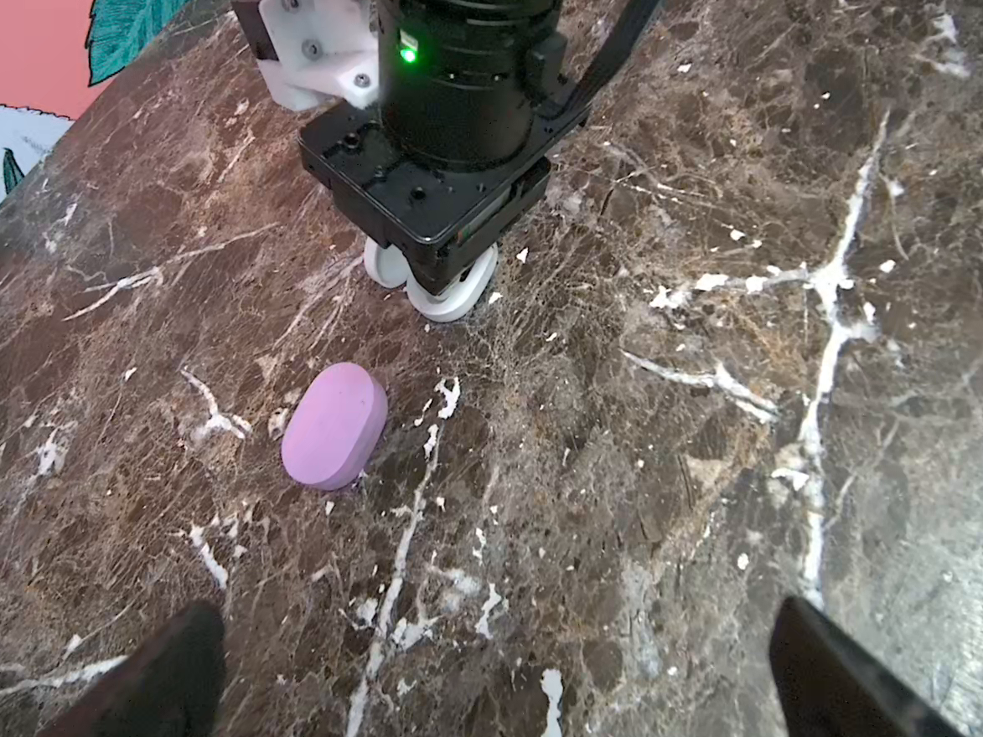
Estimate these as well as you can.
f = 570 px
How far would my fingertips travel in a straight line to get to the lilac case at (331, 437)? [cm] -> about 19.7 centimetres
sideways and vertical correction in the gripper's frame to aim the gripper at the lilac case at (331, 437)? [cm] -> 7.5 centimetres left; 8.9 centimetres down
